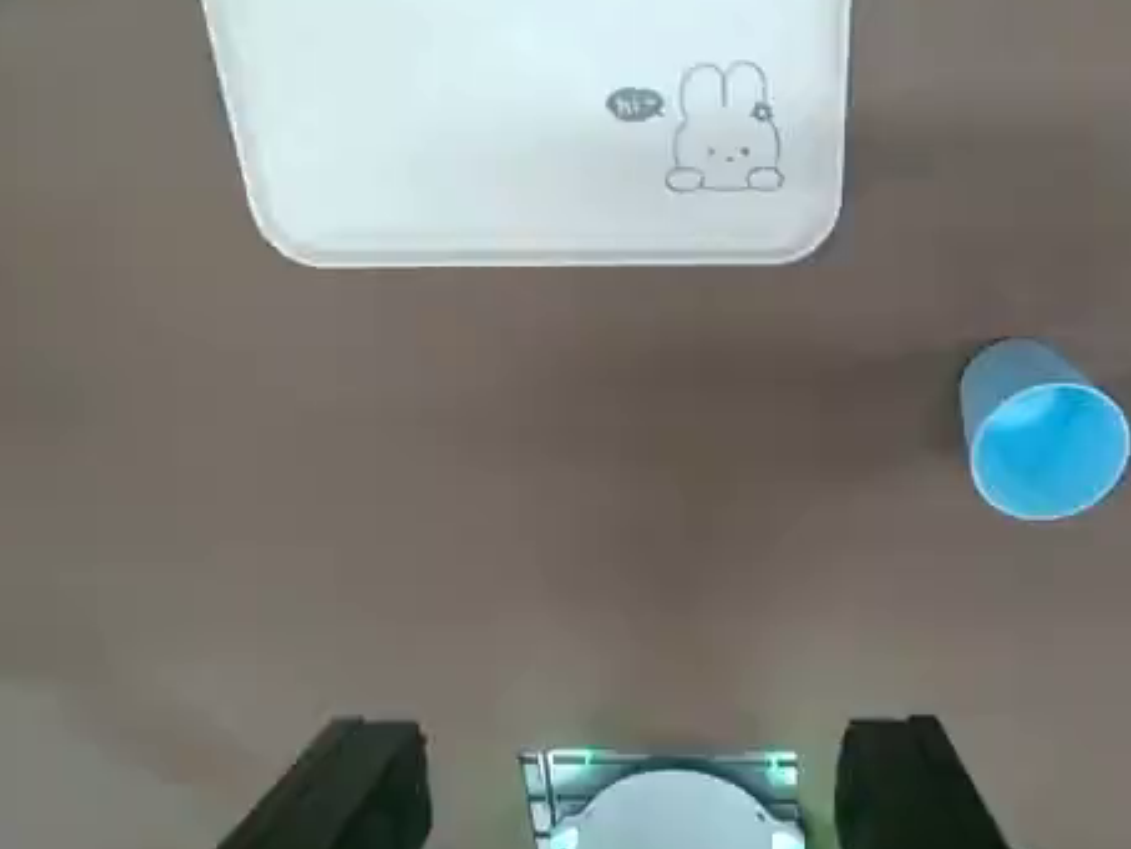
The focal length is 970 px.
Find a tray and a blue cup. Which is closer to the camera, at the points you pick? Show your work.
Tray: pixel (524, 53), depth ≈ 47.1 cm
Blue cup: pixel (1045, 429), depth ≈ 52.9 cm
Compare the depths: 47.1 < 52.9
Answer: tray
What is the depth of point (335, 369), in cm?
55.4
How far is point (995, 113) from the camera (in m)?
0.475
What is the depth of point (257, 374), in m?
0.557
